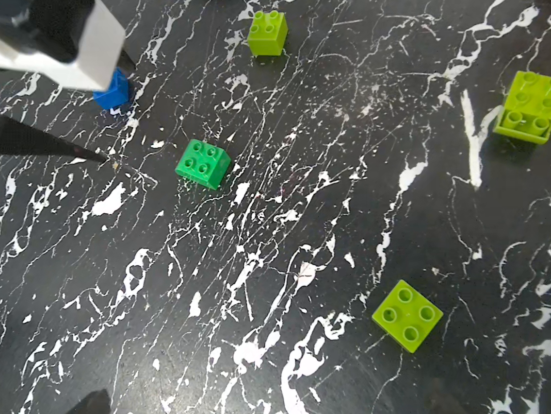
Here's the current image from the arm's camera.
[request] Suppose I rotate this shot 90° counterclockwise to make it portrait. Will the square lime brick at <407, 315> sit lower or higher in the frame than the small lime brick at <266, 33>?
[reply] higher
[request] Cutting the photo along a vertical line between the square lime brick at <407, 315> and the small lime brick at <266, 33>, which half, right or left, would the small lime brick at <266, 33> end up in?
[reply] left
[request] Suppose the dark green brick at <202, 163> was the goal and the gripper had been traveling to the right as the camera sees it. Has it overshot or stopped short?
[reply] overshot
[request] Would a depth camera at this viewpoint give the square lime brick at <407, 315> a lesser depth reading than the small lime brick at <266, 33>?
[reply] yes
